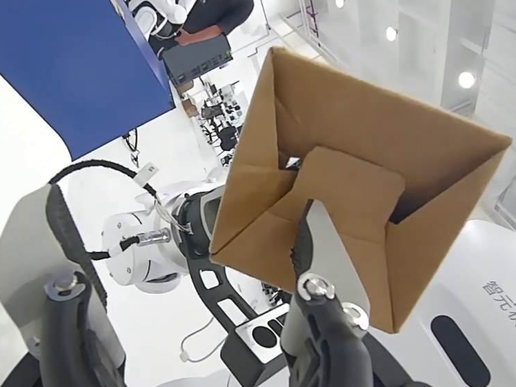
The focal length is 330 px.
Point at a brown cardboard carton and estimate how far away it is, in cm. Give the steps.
Position in the image: (398, 172)
Opposite edges: (237, 147), (454, 237)
Size in the image = √((454 - 237)² + (237 - 147)²) = 235 px
Real size ≈ 8.3 cm
Distance from the camera = focal length × real size / size in the image = 330 × 8.3 / 235 = 11.7 cm
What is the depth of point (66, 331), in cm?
7.5
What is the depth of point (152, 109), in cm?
119.6
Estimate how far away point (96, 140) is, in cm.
123.4
